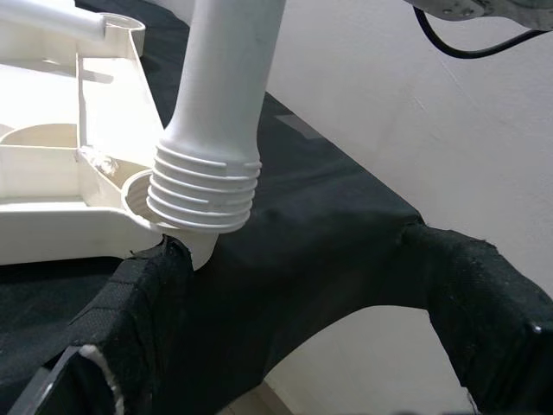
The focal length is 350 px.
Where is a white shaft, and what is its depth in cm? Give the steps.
Position in the image: (206, 170)
Opposite edges: (176, 103), (258, 119)
Apparent size = sqrt((258 - 176)^2 + (119 - 103)^2) = 84 px
Real size ≈ 3.6 cm
Distance = focal length * real size / apparent size = 350 * 3.6 / 84 = 15.0 cm
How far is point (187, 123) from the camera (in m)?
0.148
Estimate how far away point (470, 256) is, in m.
0.078
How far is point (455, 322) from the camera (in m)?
0.081
